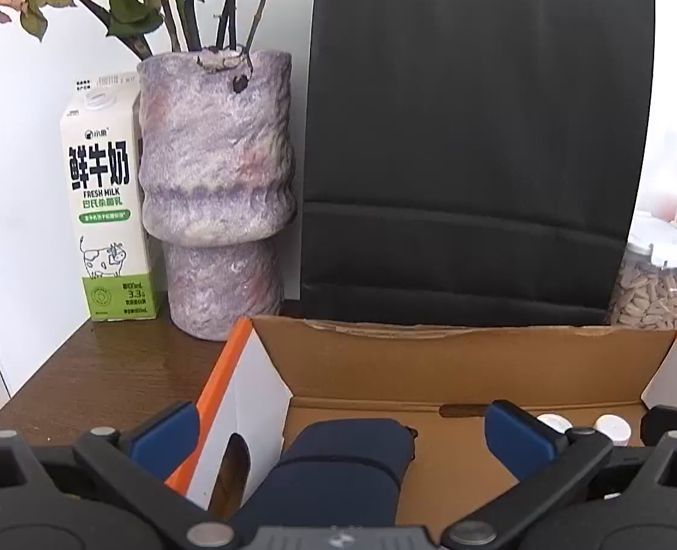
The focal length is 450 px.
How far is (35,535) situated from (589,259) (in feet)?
1.177

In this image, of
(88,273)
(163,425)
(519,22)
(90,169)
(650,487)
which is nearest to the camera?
(650,487)

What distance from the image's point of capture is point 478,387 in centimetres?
29.4

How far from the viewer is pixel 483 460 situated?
260mm

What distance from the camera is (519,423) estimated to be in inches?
4.31

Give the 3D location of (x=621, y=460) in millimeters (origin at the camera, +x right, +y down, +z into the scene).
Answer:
(62, 40, 78)

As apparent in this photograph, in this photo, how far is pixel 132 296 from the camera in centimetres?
39.5

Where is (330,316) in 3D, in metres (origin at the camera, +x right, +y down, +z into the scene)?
(-0.006, 0.032, 0.354)

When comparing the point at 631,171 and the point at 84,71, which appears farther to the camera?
the point at 84,71

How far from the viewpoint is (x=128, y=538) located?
5.2 centimetres

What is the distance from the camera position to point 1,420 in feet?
0.857

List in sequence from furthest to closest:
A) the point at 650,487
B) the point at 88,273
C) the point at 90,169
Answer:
the point at 88,273 > the point at 90,169 > the point at 650,487

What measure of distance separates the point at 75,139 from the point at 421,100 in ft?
0.939

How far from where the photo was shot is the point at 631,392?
0.961 feet

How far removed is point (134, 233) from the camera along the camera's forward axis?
37.2cm

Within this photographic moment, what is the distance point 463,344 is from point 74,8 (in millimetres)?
517

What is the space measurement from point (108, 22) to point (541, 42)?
314 mm

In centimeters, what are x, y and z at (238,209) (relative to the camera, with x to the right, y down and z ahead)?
(-7.4, -4.9, 32.6)

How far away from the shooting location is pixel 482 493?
0.235 m

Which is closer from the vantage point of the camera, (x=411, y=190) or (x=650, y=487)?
(x=650, y=487)

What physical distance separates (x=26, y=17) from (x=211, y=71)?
0.153 meters

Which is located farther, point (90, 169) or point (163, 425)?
point (90, 169)

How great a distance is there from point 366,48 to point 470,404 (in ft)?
0.851
